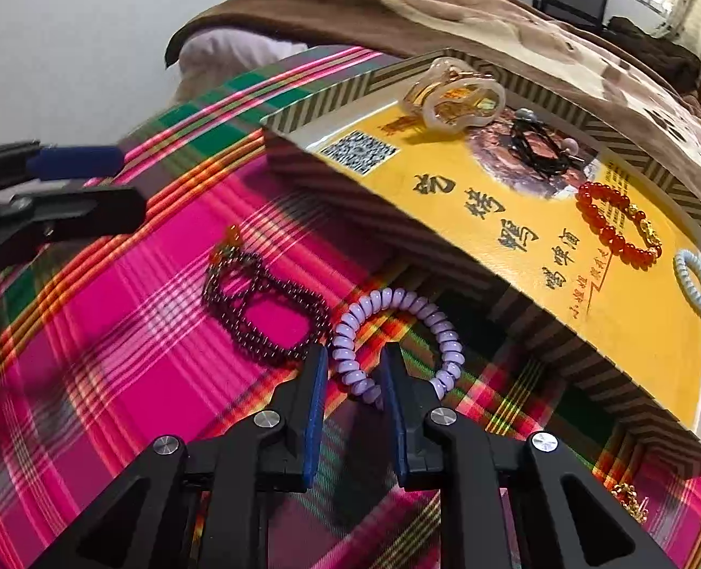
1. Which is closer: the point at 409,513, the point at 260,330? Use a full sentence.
Of the point at 260,330 and the point at 409,513, the one nearer the lens is the point at 409,513.
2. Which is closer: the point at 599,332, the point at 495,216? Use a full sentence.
Of the point at 495,216 and the point at 599,332, the one nearer the lens is the point at 599,332.
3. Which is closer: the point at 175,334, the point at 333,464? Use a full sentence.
Of the point at 333,464 and the point at 175,334, the one nearer the lens is the point at 333,464.
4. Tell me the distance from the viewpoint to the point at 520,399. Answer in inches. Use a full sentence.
The z-distance from the camera to the point at 520,399 is 4.9 inches.
